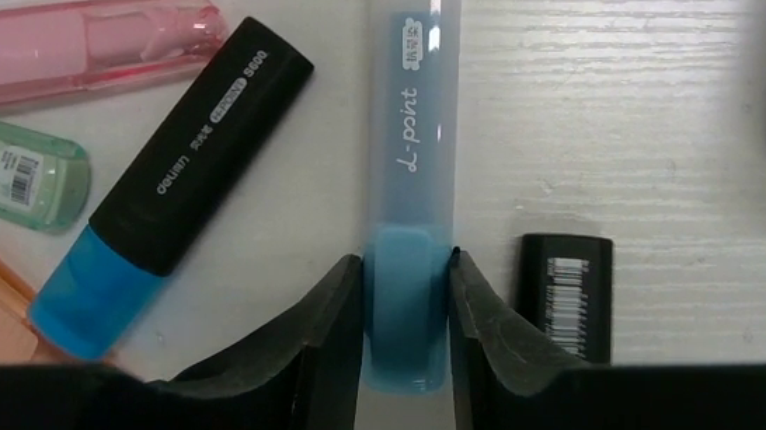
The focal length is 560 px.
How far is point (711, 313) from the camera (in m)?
0.149
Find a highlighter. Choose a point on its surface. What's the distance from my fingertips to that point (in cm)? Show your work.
Where the fingertips would meet: at (408, 266), depth: about 14.9 cm
Highlighter: at (164, 198), depth: about 14.7 cm
Forward = object depth - fingertip depth = 14.7 - 14.9 = -0.2 cm
Right of the fingertips: about -6.5 cm
Down from the fingertips: about -1.8 cm
Total distance = sqrt(forward^2 + right^2 + down^2) = sqrt((-0.2)^2 + (-6.5)^2 + (-1.8)^2) = 6.7 cm
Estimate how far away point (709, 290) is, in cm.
14.9
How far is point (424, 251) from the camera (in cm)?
14.1
